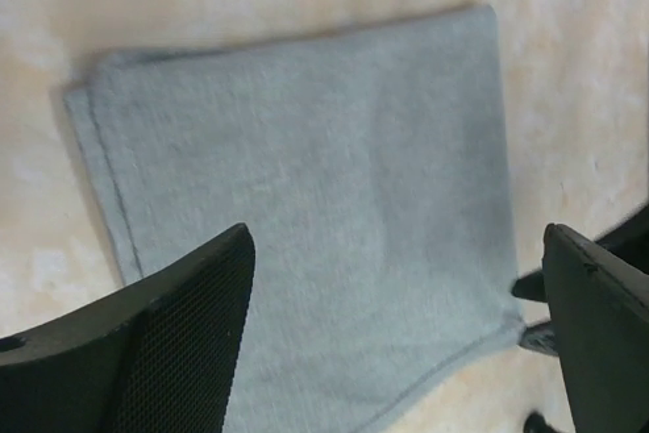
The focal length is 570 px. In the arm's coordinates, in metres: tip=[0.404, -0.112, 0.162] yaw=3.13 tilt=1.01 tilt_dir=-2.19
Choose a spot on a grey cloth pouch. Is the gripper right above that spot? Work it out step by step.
Grey cloth pouch: pixel (325, 140)
Where the gripper would land: (183, 184)
Offset right in the image ~ 0.078 m
Offset up in the image ~ 0.018 m
Image right, in the arm's axes = (cos(yaw), sin(yaw)) = (cos(3.13), sin(3.13)) = (-1.000, 0.012)
Image up, in the arm's axes = (-sin(yaw), cos(yaw)) = (-0.012, -1.000)
Move = offset right * image right + offset up * image up = 0.078 * (-1.000, 0.012) + 0.018 * (-0.012, -1.000) = (-0.078, -0.017) m
New position = tip + move = (0.404, -0.112) + (-0.078, -0.017) = (0.326, -0.129) m
Distance to move = sqrt((-0.078)**2 + (-0.017)**2) = 0.080 m
Lined up (within 0.02 m)? 0.080 >= 0.02, so no
